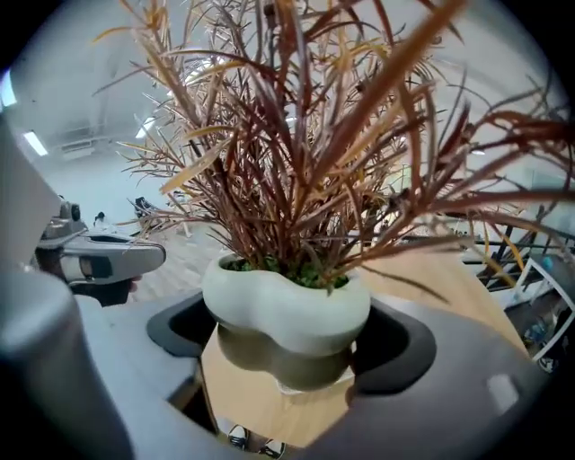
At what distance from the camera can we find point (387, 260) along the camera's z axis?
563 millimetres

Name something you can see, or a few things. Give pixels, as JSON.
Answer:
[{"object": "potted flower", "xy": [286, 302]}]
